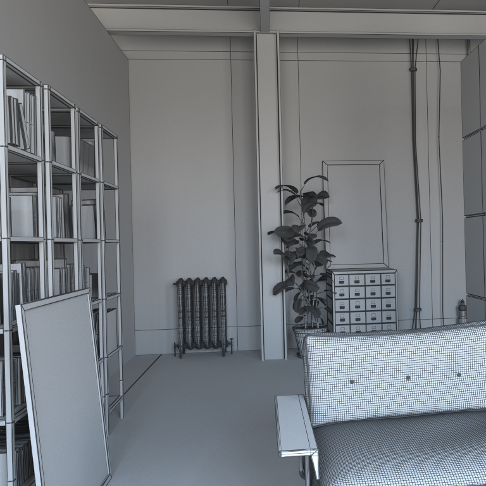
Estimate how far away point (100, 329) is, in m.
4.217
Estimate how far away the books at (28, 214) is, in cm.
316.4
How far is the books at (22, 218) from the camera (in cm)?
308.2
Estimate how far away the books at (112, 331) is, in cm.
425.6
